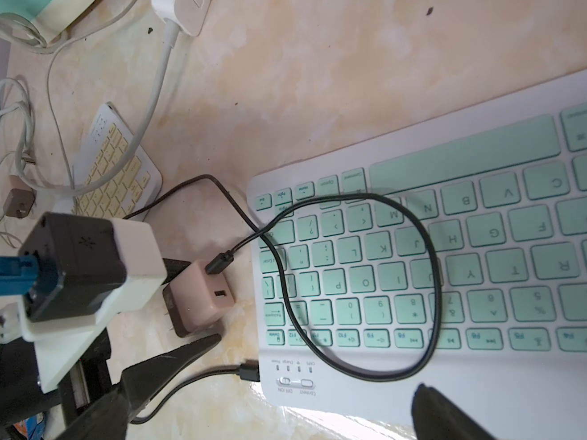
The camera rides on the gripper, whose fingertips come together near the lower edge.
<question>What is the lateral distance, with direction, from the gripper tips to the white wireless keyboard at (x=552, y=182)? Answer in metres.</question>
<answer>right 0.133 m</answer>
<question>Forward distance along the approach axis, fingertips to the white wireless keyboard at (x=552, y=182)? Answer in metres.</question>
<answer>around 0.075 m</answer>
<question>Vertical offset of the white wireless keyboard at (x=552, y=182) w.r.t. gripper axis, gripper frame. Answer in metres.</question>
<answer>up 0.047 m</answer>
